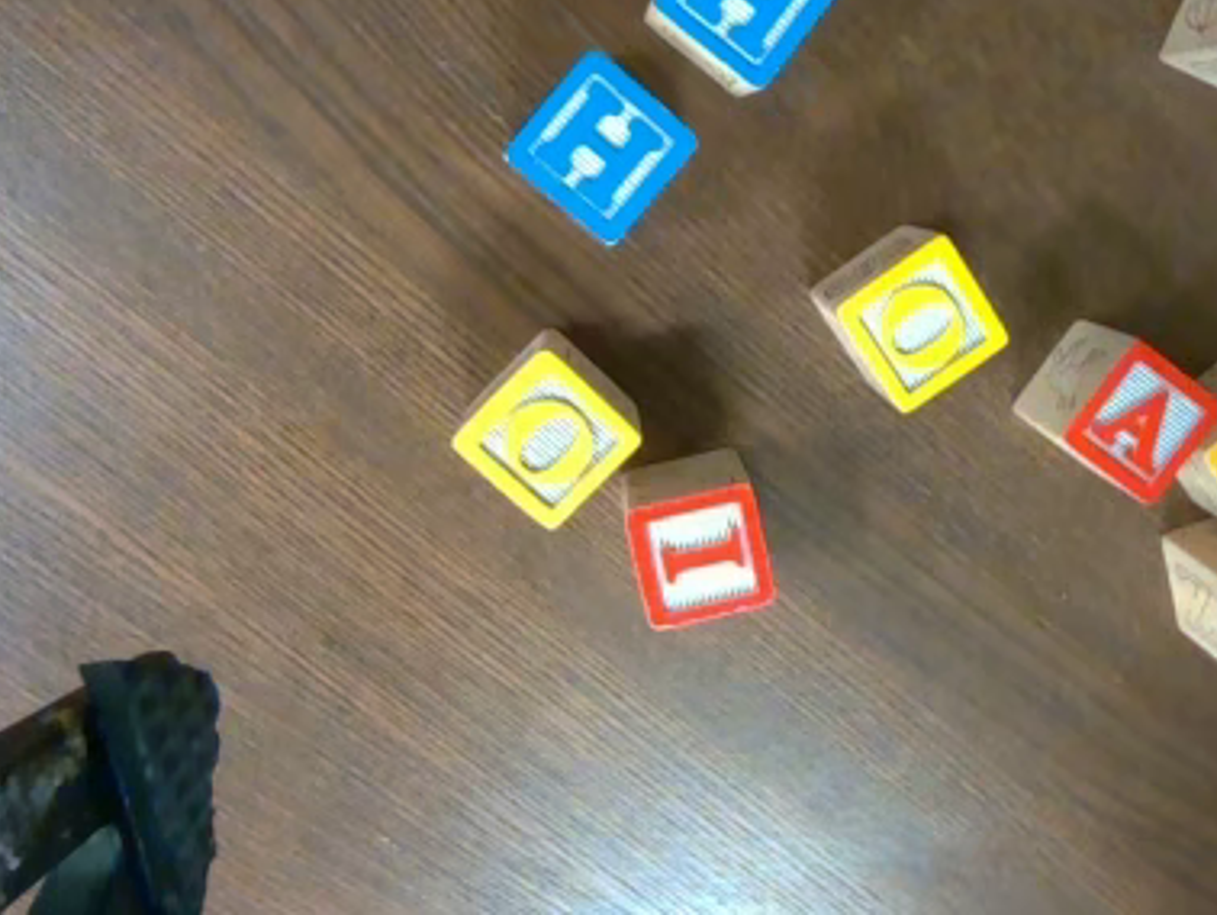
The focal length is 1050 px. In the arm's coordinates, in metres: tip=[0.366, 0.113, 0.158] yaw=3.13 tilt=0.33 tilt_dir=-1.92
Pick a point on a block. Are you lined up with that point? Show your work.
Block: at (903, 304)
Spot straight below the gripper: (647, 377)
Error right in the image ~ 0.056 m
Error up in the image ~ 0.022 m
Image right, in the arm's axes = (cos(yaw), sin(yaw)) = (cos(3.13), sin(3.13)) = (-1.000, 0.012)
Image up, in the arm's axes = (-sin(yaw), cos(yaw)) = (-0.012, -1.000)
Move = error right * image right + error up * image up = 0.056 * (-1.000, 0.012) + 0.022 * (-0.012, -1.000) = (-0.056, -0.021) m
Goal = tip + move = (0.366, 0.113) + (-0.056, -0.021) = (0.310, 0.092) m
Distance to move = sqrt((-0.056)**2 + (-0.021)**2) = 0.060 m
Lined up (within 0.02 m)? 0.060 >= 0.02, so no
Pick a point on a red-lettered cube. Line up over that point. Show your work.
Red-lettered cube: at (697, 523)
Spot straight below the gripper: (647, 377)
Error right in the image ~ 0.009 m
Error up in the image ~ -0.028 m
Image right, in the arm's axes = (cos(yaw), sin(yaw)) = (cos(3.13), sin(3.13)) = (-1.000, 0.012)
Image up, in the arm's axes = (-sin(yaw), cos(yaw)) = (-0.012, -1.000)
Move = error right * image right + error up * image up = 0.009 * (-1.000, 0.012) + (-0.028) * (-0.012, -1.000) = (-0.009, 0.028) m
Goal = tip + move = (0.366, 0.113) + (-0.009, 0.028) = (0.357, 0.141) m
Distance to move = sqrt((-0.009)**2 + 0.028**2) = 0.029 m
Lined up to begin with (within 0.02 m)? 0.029 >= 0.02, so no
